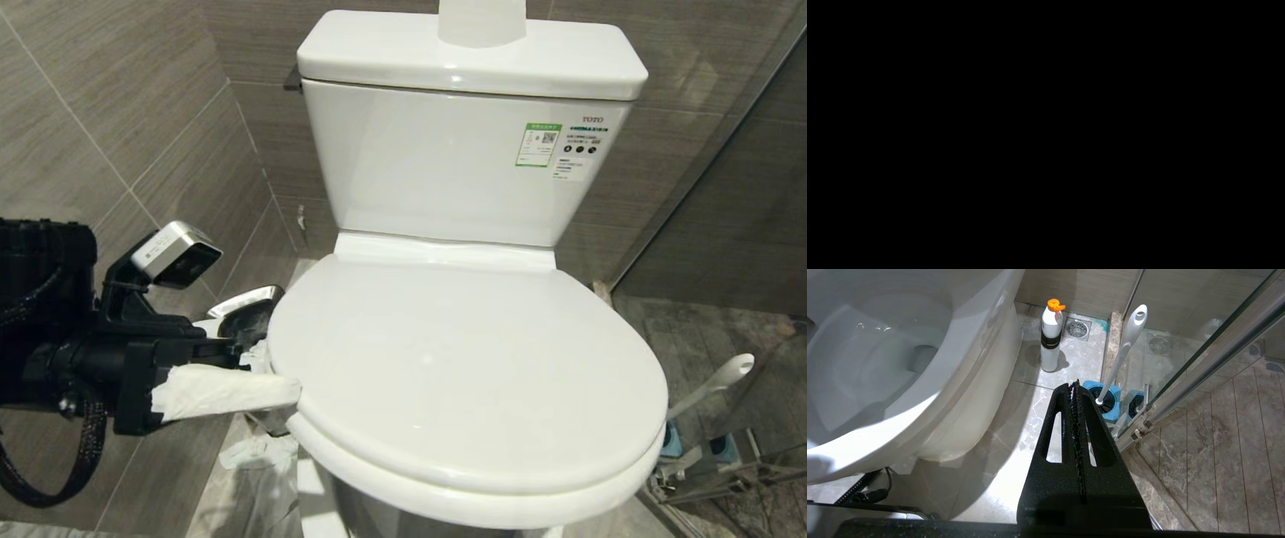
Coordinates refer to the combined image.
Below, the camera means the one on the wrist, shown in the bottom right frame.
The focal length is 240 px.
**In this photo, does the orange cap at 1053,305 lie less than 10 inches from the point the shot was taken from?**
no

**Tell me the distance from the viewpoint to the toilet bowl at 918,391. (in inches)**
about 13.2 inches

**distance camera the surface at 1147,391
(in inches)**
about 16.6 inches

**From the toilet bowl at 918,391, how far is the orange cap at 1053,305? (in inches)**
about 15.7 inches

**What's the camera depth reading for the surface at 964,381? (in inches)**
about 15.8 inches

